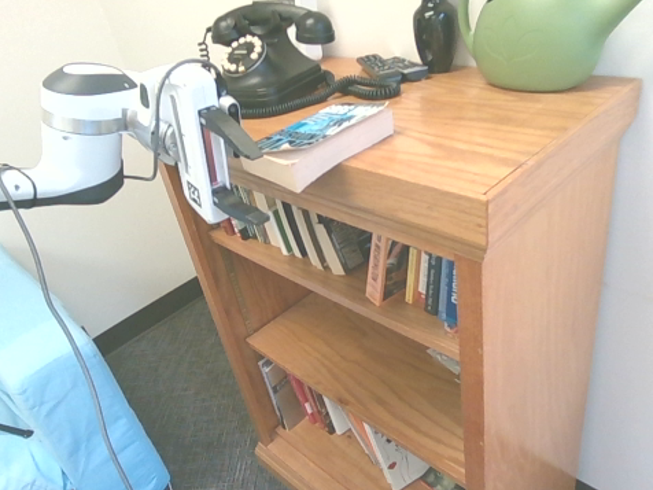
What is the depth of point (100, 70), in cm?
68.0
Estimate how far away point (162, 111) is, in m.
0.656
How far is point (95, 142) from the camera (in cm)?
68.2
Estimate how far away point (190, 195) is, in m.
0.732
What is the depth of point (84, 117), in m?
0.661
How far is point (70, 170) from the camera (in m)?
0.689
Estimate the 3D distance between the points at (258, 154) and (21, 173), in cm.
31.4
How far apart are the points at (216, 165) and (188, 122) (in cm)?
6.8
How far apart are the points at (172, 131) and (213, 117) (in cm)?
8.9
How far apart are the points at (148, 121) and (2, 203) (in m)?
0.190
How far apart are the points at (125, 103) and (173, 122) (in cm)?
8.2
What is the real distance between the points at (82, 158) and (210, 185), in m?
0.166
